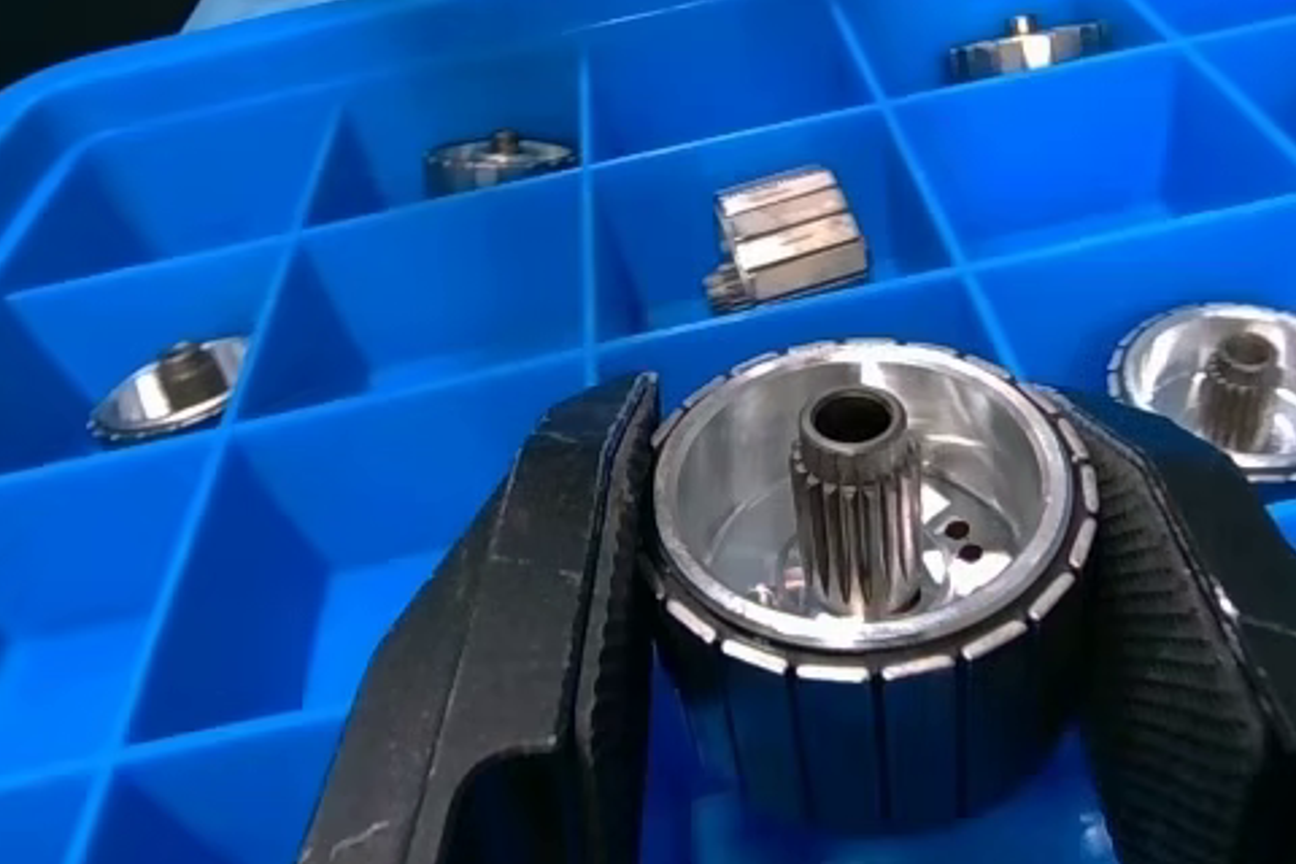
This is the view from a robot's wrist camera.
Edge to edge, the roller spans 31 millimeters.
